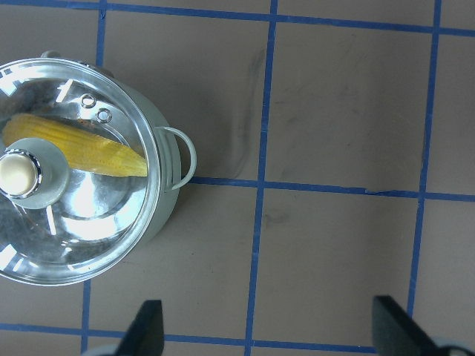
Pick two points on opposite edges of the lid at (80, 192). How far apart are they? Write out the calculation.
True size ≈ 23.2 cm
Edge pixels: (80, 63), (80, 280)
Size in pixels = 280 - 63 = 217 px
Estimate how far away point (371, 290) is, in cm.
51.3
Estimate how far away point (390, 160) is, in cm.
50.3
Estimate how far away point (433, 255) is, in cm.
51.0
